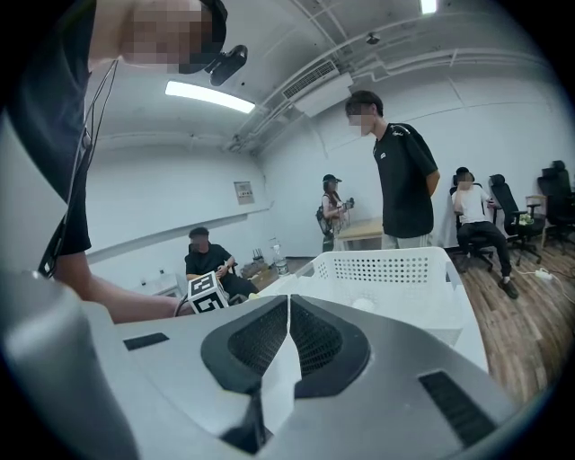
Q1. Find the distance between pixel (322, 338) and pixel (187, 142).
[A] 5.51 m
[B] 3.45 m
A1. B

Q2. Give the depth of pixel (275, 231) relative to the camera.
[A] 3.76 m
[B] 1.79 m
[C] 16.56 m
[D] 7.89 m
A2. A

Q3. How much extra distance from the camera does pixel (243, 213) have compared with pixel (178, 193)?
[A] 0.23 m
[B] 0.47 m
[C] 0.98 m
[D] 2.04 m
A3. C

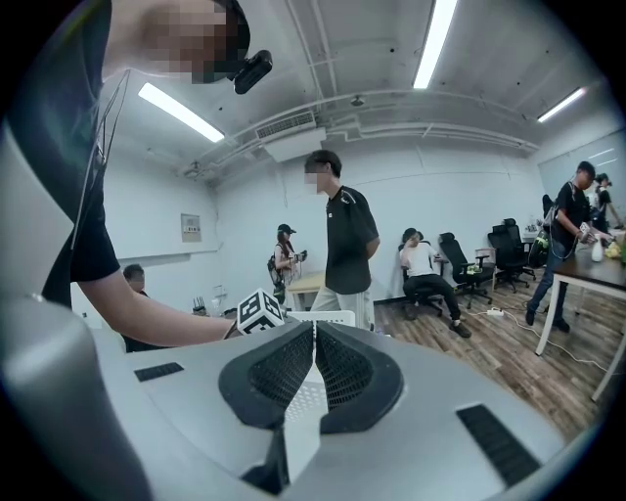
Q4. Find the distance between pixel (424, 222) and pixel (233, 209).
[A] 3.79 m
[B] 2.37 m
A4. A

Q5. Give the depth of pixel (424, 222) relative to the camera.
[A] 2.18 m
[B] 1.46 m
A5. A

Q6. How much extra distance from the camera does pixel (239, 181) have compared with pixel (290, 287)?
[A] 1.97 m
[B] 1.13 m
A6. B

